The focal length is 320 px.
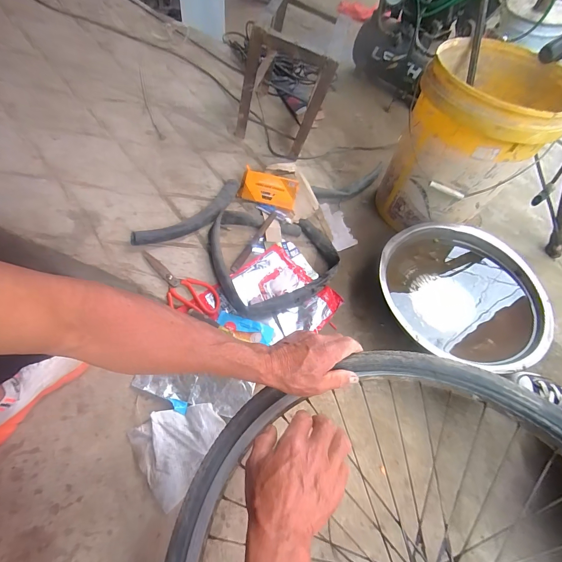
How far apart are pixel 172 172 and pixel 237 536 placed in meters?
0.795

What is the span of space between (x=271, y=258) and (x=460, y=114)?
483 millimetres

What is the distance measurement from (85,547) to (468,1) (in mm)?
1817

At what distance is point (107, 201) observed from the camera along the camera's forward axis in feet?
2.319

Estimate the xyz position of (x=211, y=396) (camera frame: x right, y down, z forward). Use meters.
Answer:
(-0.133, 0.216, 0.570)

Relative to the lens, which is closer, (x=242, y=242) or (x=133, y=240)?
(x=133, y=240)

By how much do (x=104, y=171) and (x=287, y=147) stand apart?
1.723 ft

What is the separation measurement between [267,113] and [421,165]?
613mm

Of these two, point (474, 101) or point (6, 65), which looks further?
point (6, 65)

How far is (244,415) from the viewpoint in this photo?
0.417m

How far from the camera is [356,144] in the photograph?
1134 millimetres

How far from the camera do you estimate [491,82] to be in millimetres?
862

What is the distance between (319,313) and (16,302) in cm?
57.7

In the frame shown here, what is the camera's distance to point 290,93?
1.170 metres

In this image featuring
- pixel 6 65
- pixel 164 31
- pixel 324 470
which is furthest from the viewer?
pixel 164 31

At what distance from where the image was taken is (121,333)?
31.5cm

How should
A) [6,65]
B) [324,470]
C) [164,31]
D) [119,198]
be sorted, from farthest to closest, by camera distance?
[164,31], [6,65], [119,198], [324,470]

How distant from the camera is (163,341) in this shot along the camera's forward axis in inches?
13.10

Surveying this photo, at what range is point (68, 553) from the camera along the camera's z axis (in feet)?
1.376

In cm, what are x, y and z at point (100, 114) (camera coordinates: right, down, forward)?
(-47.7, -43.5, 83.7)

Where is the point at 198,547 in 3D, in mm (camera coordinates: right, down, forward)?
(-93, 299, 330)

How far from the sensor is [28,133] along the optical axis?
2.358ft

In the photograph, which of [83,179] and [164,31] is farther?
[164,31]
